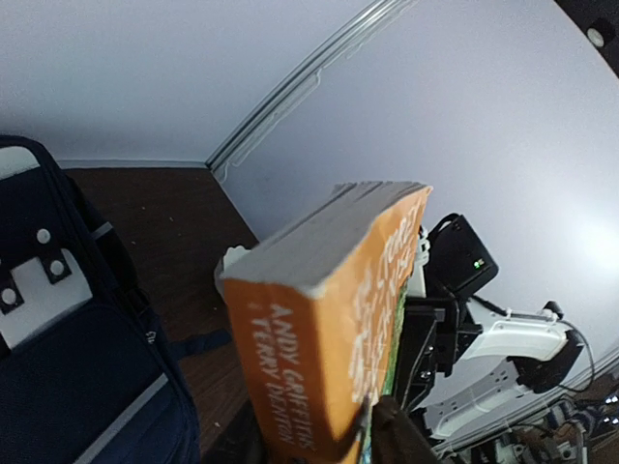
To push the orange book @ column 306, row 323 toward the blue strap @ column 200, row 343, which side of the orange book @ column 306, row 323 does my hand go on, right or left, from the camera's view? Right
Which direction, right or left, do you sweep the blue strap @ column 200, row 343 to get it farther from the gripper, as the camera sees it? Left
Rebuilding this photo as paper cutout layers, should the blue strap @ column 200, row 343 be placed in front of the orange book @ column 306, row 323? No
